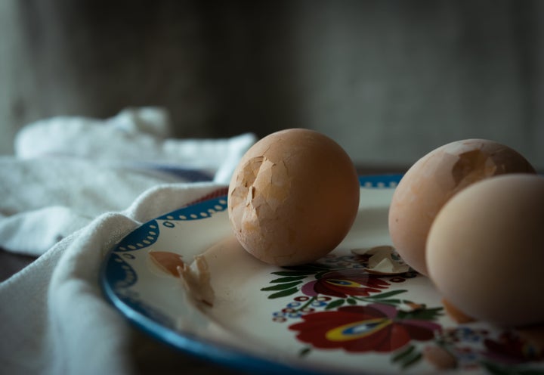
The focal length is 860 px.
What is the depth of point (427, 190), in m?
0.29
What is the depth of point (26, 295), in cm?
28.8
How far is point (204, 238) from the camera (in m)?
0.35
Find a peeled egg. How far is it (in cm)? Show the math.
Pixel: (441, 189)
Endpoints: (391, 236), (496, 142)
Size in pixels = √((496 − 391)² + (236 − 142)²) = 141 px
Real size ≈ 4.7 cm
Depth = focal length × real size / size in pixels = 860 × 4.7 / 141 = 28.7 cm
